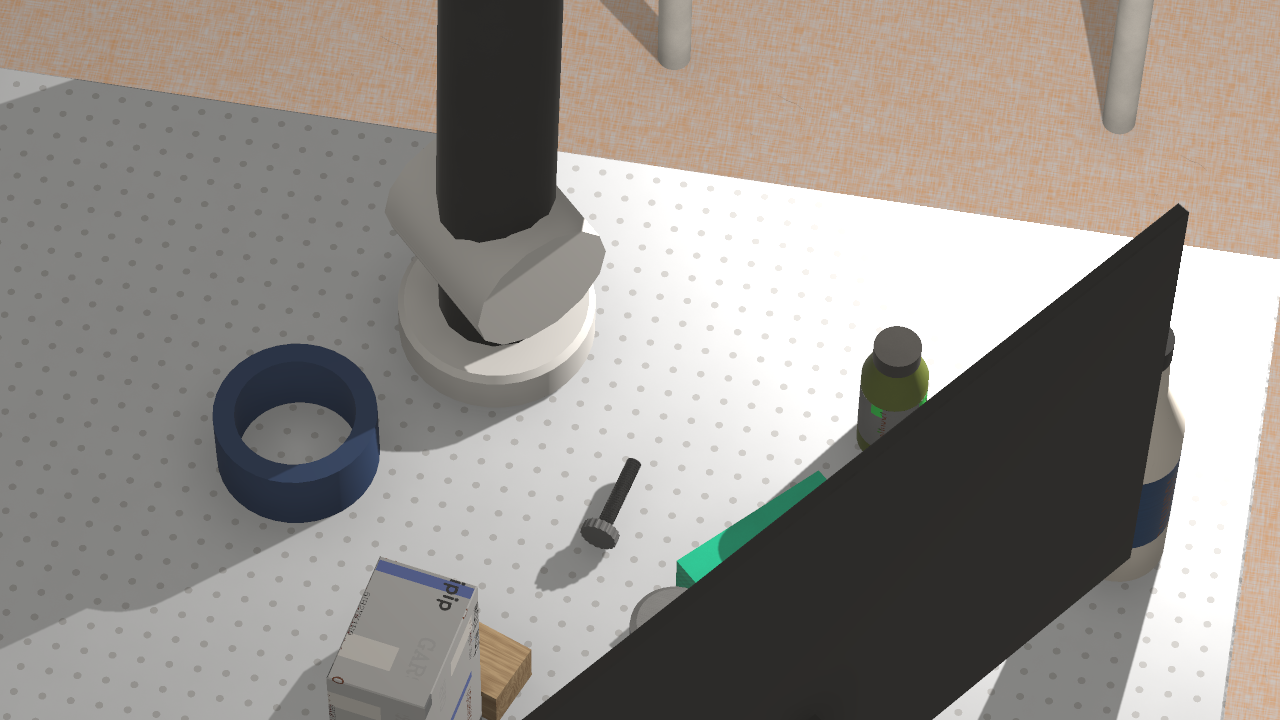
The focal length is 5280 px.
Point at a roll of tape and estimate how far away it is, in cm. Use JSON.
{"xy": [287, 385], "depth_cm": 333.2}
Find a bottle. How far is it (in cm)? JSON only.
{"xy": [890, 383], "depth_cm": 326.1}
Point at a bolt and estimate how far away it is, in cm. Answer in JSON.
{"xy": [603, 525], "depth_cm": 327.6}
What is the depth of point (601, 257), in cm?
328.5
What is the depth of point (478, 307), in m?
3.244
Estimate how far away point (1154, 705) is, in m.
3.237
